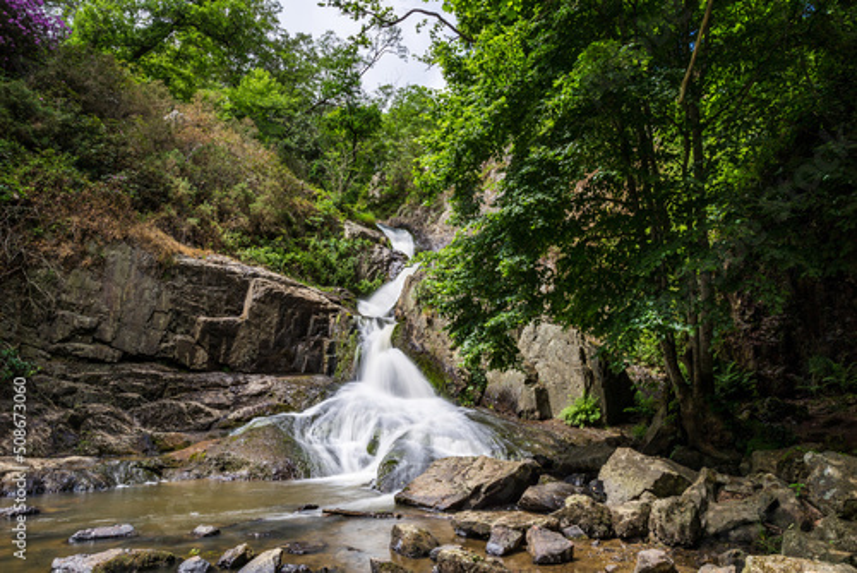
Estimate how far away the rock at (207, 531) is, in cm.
463.3
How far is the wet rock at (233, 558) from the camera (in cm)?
382.4
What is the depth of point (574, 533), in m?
4.68
